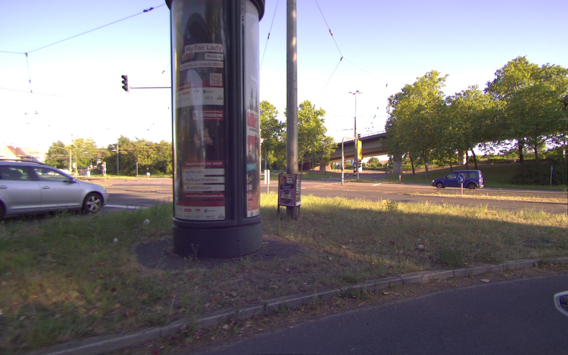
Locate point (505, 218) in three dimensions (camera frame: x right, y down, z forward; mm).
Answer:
(6702, 1142, 8912)

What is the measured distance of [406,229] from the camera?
6.81 metres

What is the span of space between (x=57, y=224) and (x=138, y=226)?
1.42 meters

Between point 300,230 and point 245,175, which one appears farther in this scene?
point 300,230

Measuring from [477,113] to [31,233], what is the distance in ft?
155

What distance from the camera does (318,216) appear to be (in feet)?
27.1

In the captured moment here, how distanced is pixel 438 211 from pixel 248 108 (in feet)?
25.9

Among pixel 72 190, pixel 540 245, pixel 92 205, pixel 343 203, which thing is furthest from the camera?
pixel 343 203

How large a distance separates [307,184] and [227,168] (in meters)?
25.4

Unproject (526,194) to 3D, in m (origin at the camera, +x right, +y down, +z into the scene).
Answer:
(15.97, 0.96, 19.33)

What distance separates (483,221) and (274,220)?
5632mm

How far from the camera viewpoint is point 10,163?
717cm

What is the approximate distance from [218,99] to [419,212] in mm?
7393

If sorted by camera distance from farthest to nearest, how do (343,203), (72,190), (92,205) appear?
1. (343,203)
2. (72,190)
3. (92,205)

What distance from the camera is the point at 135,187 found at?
2080 cm

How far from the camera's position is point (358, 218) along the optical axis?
316 inches

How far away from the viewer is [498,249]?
548 cm

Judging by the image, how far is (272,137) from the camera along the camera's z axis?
3134 inches

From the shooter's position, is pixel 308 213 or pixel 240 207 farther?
pixel 308 213

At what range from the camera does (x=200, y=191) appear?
4455mm

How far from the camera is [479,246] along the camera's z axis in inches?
214

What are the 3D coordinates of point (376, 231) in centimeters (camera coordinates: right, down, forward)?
(209, 114, 671)

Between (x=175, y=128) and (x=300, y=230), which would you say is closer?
(x=175, y=128)
